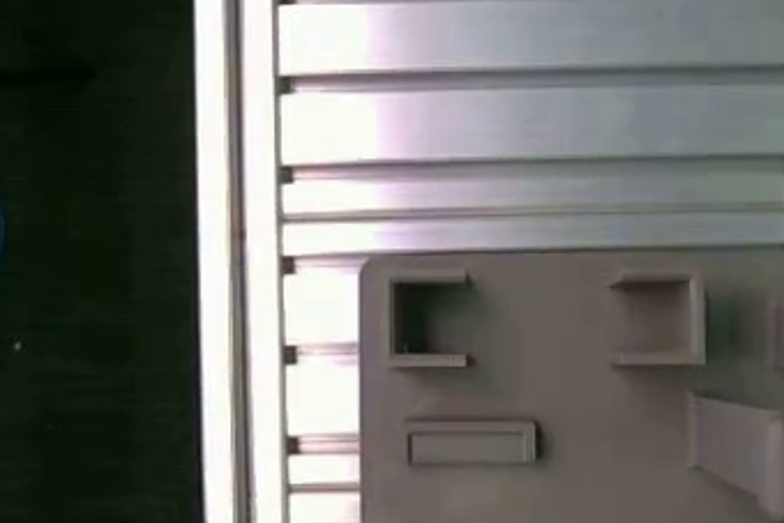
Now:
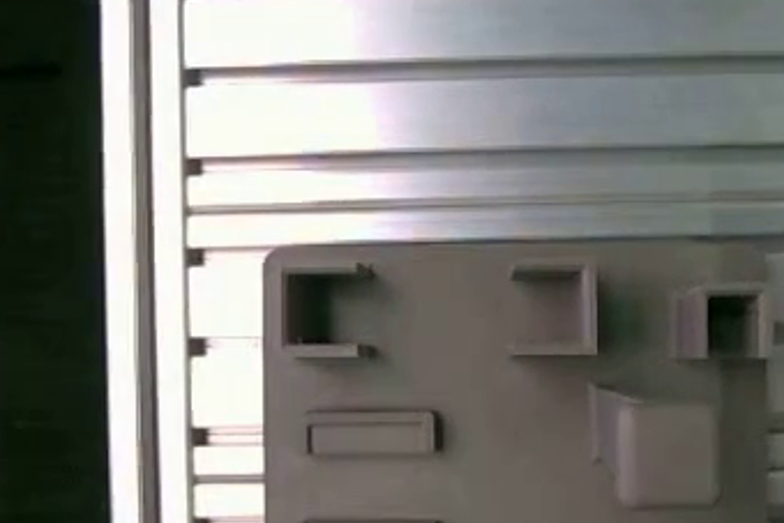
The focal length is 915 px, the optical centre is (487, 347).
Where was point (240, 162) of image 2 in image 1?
[334, 169]
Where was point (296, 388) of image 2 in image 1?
[392, 396]
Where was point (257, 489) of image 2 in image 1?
[351, 498]
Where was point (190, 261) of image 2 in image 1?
[284, 269]
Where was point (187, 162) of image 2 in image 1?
[281, 169]
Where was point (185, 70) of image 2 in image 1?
[279, 77]
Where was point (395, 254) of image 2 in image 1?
[492, 262]
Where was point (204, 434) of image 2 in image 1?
[295, 442]
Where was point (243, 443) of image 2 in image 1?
[333, 451]
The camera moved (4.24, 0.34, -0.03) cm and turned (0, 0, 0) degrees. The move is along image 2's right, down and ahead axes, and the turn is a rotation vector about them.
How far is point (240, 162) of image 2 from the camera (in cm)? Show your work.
Match in image 1: (334, 169)
Lens distortion: small
Corrected for the turn = (334, 169) rotated by (0, 0, 0) degrees = (334, 169)
Disparity in x = 334 - 240 = 94 px
Pixels from centre = 334 - 487 = -153 px
Depth = (focal length · move right - pixels from centre · move ahead) / disparity = (915 · 4.24 - (-153) · (-0.03)) / 94 = (3879.6 - 4.59) / 94 = 3875.01 / 94 = 41.2 cm
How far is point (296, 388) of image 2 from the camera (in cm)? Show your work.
Match in image 1: (392, 396)
Lens distortion: small
Corrected for the turn = (392, 396) rotated by (0, 0, 0) degrees = (392, 396)
Disparity in x = 392 - 296 = 96 px
Pixels from centre = 392 - 487 = -95 px
Depth = (focal length · move right - pixels from centre · move ahead) / disparity = (915 · 4.24 - (-95) · (-0.03)) / 96 = (3879.6 - 2.85) / 96 = 3876.75 / 96 = 40.4 cm
